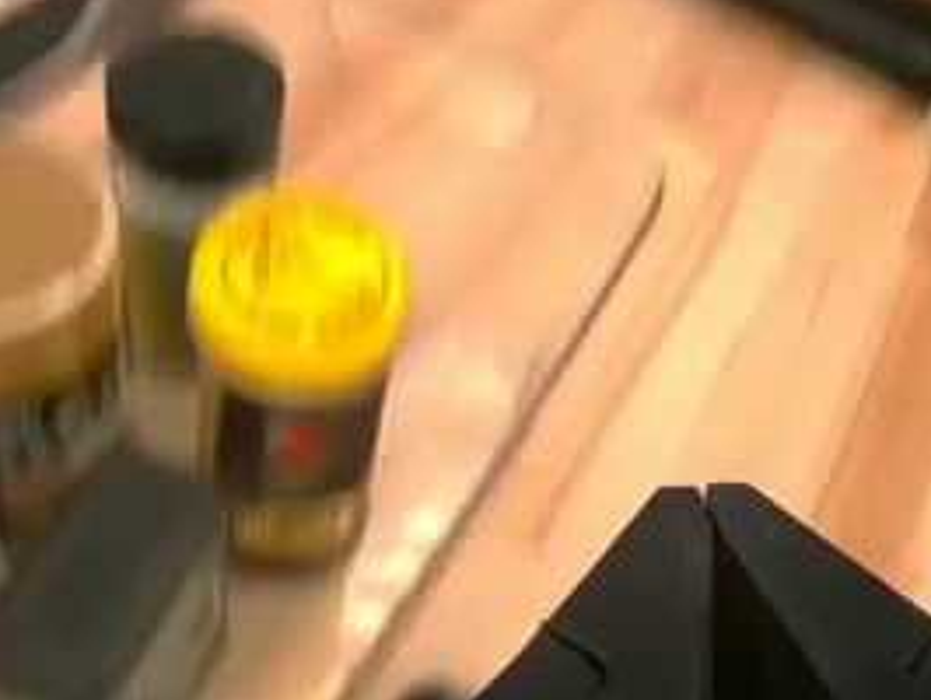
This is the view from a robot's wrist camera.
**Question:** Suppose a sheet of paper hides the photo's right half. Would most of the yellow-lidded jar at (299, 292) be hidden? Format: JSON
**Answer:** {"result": "no"}

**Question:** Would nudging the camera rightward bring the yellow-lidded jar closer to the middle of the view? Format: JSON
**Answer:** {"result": "no"}

